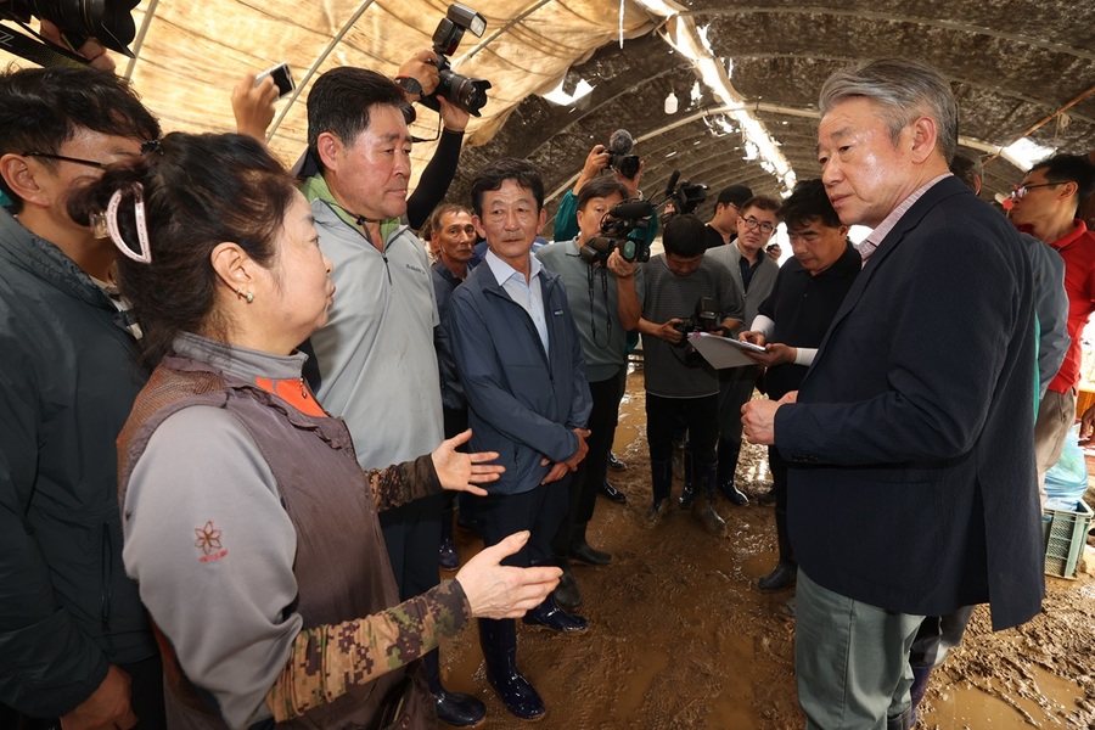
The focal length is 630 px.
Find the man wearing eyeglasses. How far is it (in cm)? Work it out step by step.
Position in the image: (756, 293)
Opposite edges: (726, 498), (758, 196)
Span in pixels = √((758 - 726)² + (498 - 196)²) = 304 px
True span ≈ 140.5 cm
Depth = focal length × true span / span in pixels = 630 × 140.5 / 304 = 291.2 cm
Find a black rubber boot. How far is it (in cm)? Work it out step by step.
Position in the image: (507, 669)
Opposite edges: (487, 618), (528, 719)
Span in pixels = √((528 - 487)² + (719 - 618)²) = 109 px
True span ≈ 30.2 cm
Depth = focal length × true span / span in pixels = 630 × 30.2 / 109 = 174.6 cm
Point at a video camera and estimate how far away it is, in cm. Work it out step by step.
Position in the image: (639, 223)
Opposite edges: (582, 259), (706, 185)
Span in pixels = √((706 - 582)² + (259 - 185)²) = 144 px
True span ≈ 49.2 cm
Depth = focal length × true span / span in pixels = 630 × 49.2 / 144 = 215.2 cm
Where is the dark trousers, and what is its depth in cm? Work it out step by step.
Position in the image: (593, 459)
Opposite edges: (563, 554), (622, 369)
Span in pixels = √((622 - 563)² + (554 - 369)²) = 194 px
True span ≈ 73.4 cm
Depth = focal length × true span / span in pixels = 630 × 73.4 / 194 = 238.4 cm
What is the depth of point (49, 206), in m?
1.189
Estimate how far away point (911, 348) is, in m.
1.132
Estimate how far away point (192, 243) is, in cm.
92.9
